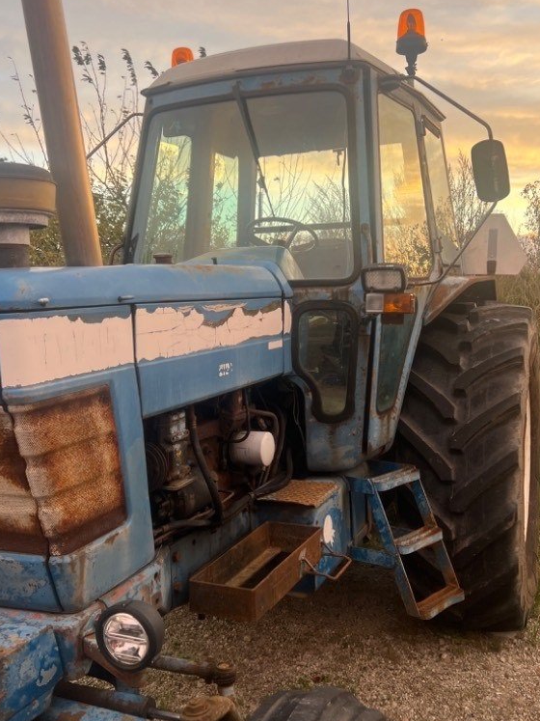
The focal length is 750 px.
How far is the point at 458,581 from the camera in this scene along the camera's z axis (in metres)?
2.76

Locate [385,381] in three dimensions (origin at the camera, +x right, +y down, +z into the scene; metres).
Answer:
(0.42, 0.08, 2.75)

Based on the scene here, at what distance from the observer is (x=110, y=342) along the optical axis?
65.6 inches

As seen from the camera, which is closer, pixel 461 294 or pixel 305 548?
pixel 305 548

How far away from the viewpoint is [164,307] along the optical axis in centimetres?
186

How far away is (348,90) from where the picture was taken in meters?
2.63

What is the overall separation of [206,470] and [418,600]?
48.0 inches

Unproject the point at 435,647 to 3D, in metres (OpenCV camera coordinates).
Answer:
(0.64, 1.11, 2.89)

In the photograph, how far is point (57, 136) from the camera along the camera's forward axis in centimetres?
283

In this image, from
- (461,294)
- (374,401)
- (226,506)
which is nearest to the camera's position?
(226,506)

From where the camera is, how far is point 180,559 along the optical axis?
82.3 inches

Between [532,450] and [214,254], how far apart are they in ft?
6.07

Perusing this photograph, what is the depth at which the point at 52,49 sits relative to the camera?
2868 millimetres

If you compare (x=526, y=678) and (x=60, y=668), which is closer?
(x=60, y=668)

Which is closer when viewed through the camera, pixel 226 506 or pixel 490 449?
pixel 226 506

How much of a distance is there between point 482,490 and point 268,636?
3.50ft

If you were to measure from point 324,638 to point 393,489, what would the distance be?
0.68 m

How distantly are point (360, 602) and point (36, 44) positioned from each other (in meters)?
2.59

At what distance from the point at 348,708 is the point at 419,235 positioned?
2.08 metres

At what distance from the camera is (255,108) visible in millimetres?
2749

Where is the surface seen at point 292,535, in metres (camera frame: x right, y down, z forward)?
(0.07, 0.55, 2.35)

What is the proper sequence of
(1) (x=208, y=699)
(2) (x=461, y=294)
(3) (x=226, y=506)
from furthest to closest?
1. (2) (x=461, y=294)
2. (3) (x=226, y=506)
3. (1) (x=208, y=699)

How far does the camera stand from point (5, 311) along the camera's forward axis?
1.43 m
